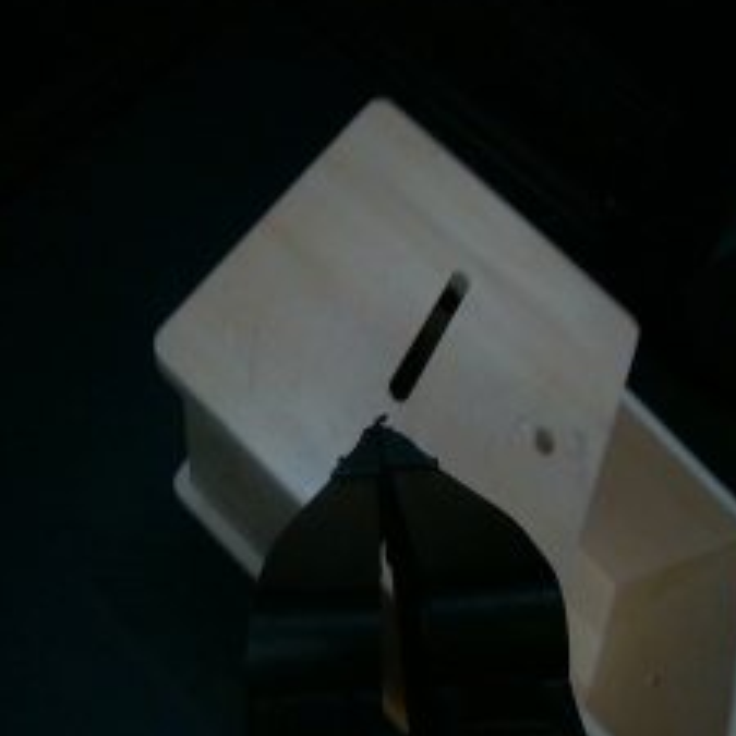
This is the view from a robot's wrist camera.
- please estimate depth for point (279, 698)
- 70 millimetres.
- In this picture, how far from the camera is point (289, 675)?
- 70 millimetres.
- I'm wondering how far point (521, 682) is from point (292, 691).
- 32 millimetres.
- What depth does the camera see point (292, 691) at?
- 70 millimetres.
